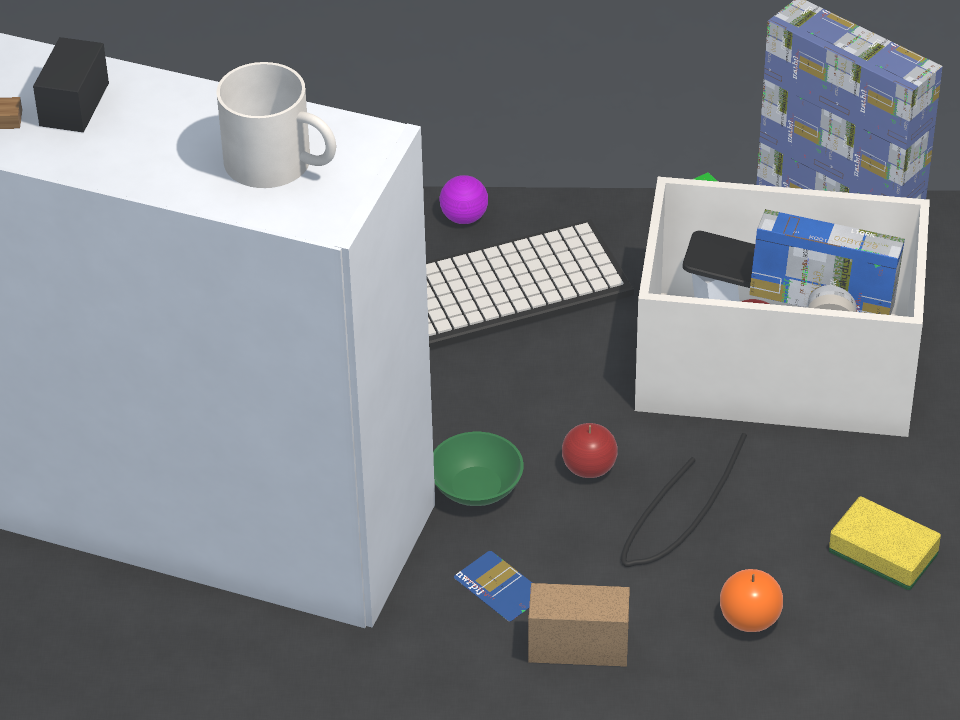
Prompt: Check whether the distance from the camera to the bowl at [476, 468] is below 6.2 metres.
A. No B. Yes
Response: B. Yes

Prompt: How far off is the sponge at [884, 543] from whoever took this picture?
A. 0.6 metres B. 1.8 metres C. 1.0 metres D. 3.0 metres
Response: D. 3.0 metres

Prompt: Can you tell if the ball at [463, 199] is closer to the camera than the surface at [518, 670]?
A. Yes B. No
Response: B. No

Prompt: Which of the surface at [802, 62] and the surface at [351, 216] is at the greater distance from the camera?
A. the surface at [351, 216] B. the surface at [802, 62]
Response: B. the surface at [802, 62]

